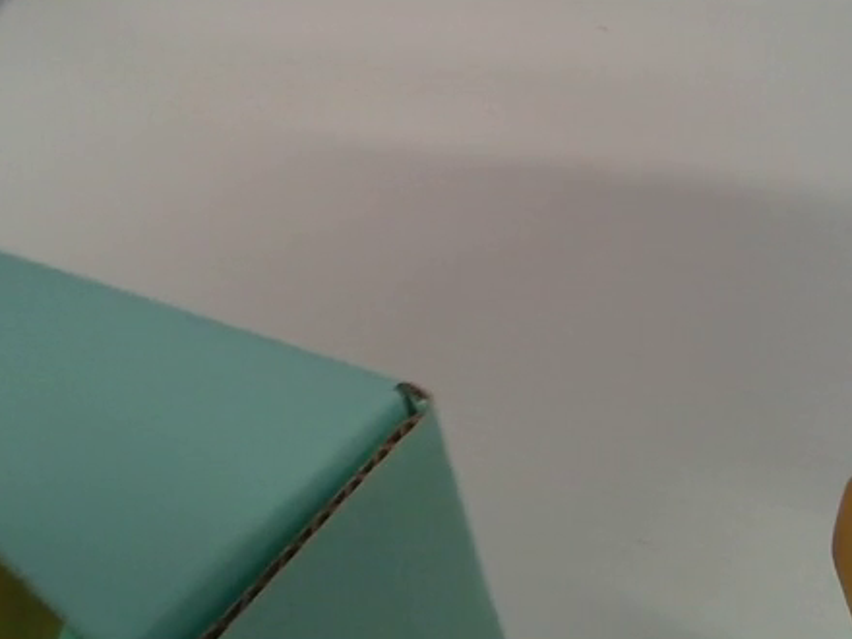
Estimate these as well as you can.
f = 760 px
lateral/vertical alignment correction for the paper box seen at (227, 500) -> 2.4 centimetres to the left and 1.4 centimetres up
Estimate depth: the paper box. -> 7.6 centimetres
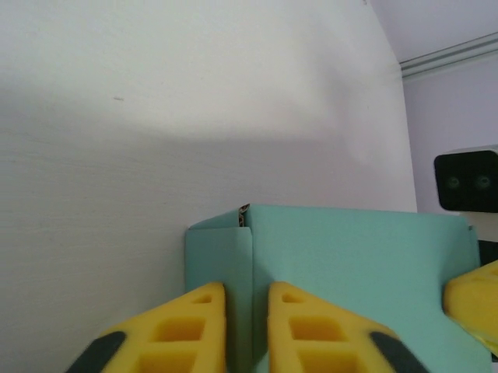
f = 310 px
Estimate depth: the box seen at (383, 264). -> 12.4 centimetres
